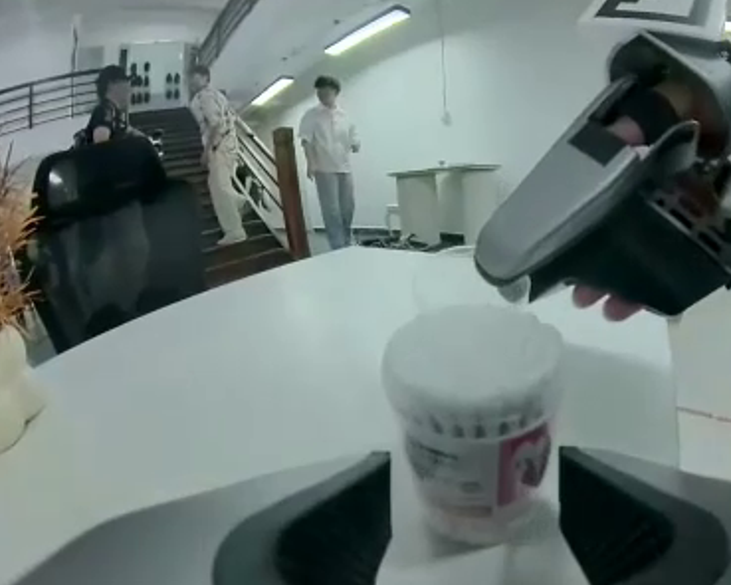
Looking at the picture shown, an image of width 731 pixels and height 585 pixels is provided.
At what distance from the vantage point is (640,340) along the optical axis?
0.175 m

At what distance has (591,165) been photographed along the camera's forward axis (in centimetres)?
8.3

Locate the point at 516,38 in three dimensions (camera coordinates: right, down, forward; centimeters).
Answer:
(109.0, -225.3, 194.9)

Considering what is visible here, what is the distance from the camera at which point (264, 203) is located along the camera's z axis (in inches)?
137.34

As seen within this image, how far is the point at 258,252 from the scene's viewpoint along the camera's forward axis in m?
2.973

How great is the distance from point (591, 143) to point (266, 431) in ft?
0.742

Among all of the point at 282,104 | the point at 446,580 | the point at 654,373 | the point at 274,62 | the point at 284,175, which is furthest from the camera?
the point at 282,104

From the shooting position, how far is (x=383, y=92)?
3.207 metres

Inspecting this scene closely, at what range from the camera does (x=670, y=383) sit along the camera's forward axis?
125 mm

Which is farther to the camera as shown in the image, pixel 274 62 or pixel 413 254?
pixel 274 62

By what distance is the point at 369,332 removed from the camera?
0.288 metres

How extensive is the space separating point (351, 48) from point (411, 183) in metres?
2.290

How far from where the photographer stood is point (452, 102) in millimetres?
2624

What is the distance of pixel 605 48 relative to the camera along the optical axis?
143.7 centimetres

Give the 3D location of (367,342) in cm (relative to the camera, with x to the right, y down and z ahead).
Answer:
(0.1, 4.4, 27.1)

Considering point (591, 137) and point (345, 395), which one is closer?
point (591, 137)

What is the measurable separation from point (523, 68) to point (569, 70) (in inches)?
16.05

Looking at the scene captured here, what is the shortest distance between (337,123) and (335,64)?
1.929m

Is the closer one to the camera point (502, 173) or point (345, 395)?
point (345, 395)

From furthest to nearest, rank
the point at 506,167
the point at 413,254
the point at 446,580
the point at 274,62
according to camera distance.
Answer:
the point at 274,62 > the point at 506,167 > the point at 413,254 > the point at 446,580

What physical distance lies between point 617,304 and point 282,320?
319mm

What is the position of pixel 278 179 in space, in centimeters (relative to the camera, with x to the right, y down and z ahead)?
(-83.9, -103.2, 284.8)

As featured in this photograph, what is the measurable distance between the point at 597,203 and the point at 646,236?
4.2cm
